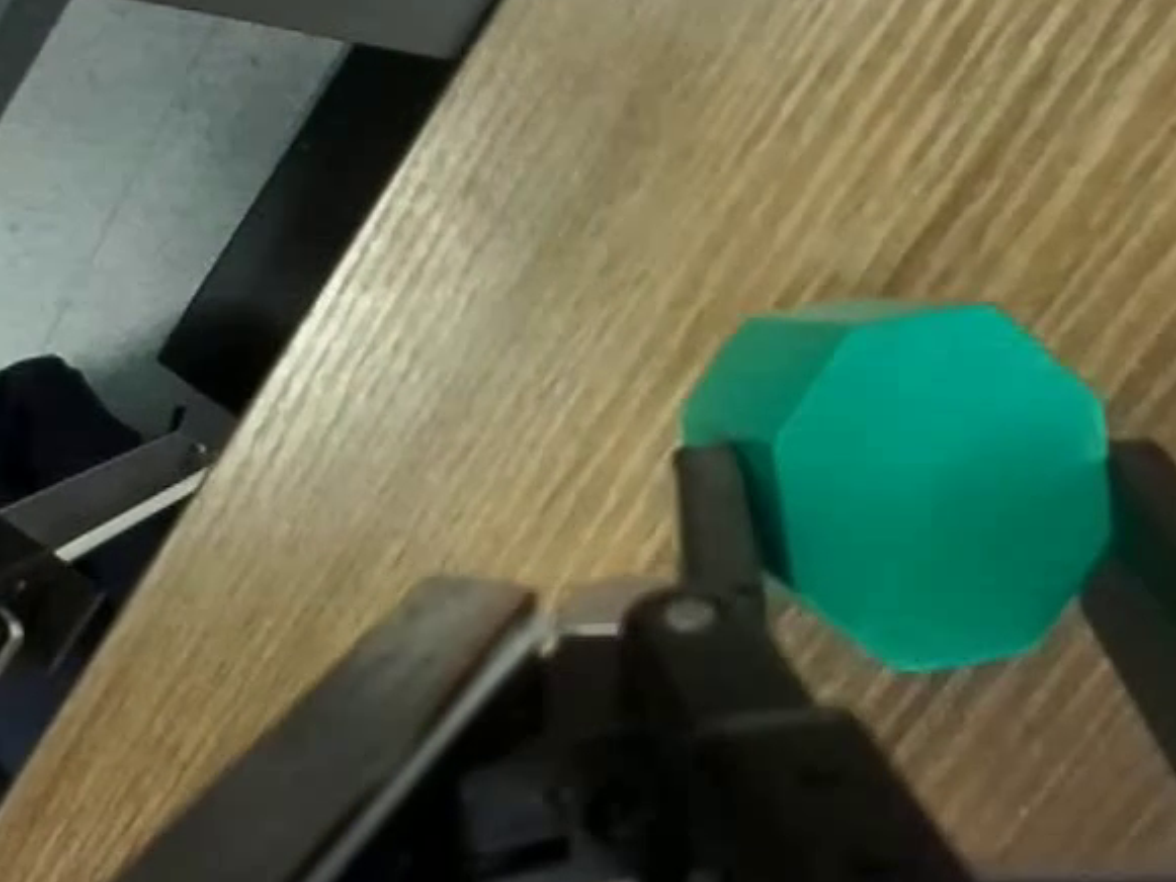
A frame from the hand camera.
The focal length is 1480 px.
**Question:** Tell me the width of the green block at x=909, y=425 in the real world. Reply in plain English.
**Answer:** In reality, the green block at x=909, y=425 is 2 inches wide.

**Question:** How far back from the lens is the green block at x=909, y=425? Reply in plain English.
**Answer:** Seen from the camera, the green block at x=909, y=425 lies at a depth of 6 inches.

